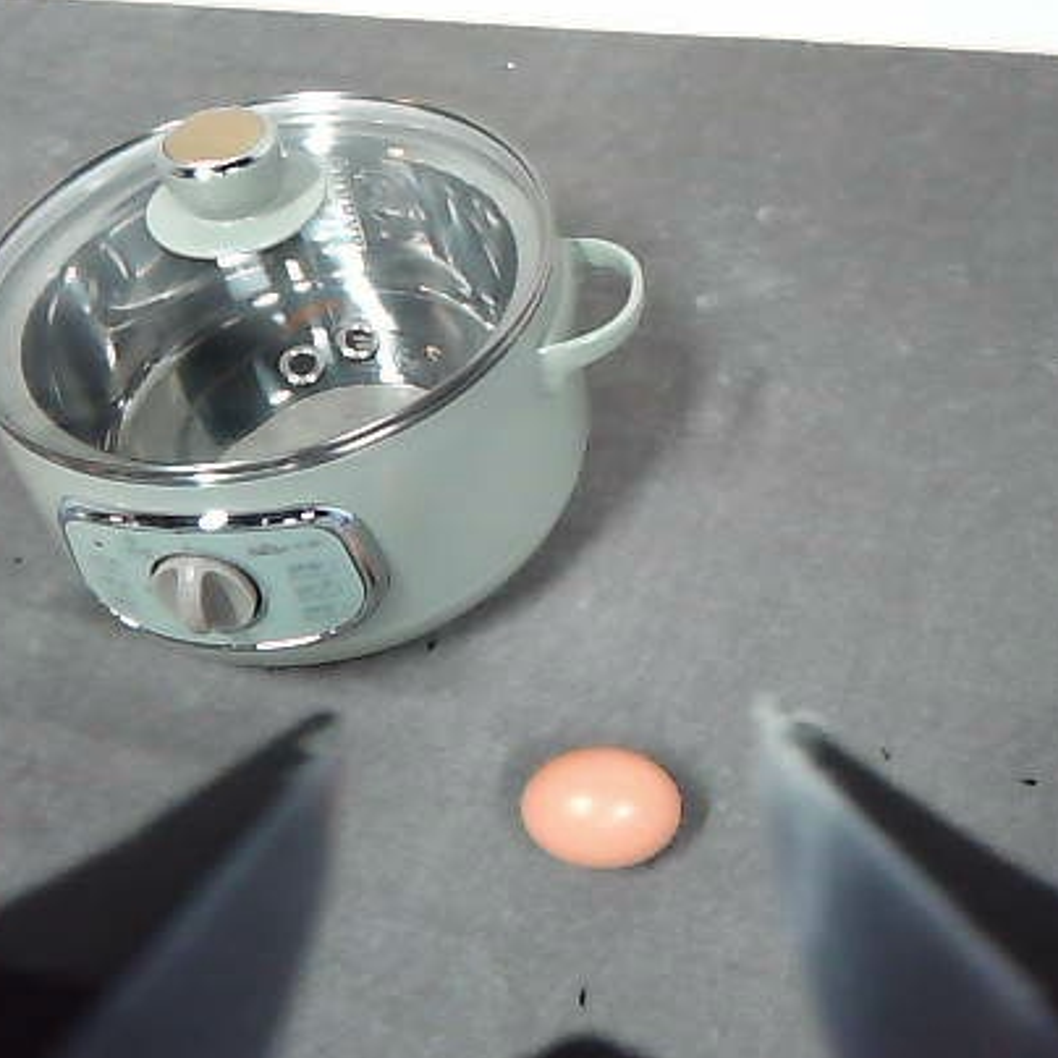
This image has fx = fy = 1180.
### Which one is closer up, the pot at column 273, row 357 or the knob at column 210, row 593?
The knob.

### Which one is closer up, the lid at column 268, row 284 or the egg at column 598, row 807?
The egg.

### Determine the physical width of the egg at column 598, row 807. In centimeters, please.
Approximately 5.8 cm.

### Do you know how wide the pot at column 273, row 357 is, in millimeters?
Approximately 225 mm.

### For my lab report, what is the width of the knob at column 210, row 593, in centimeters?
Approximately 3.9 cm.

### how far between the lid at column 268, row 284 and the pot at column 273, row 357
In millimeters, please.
Approximately 35 mm.

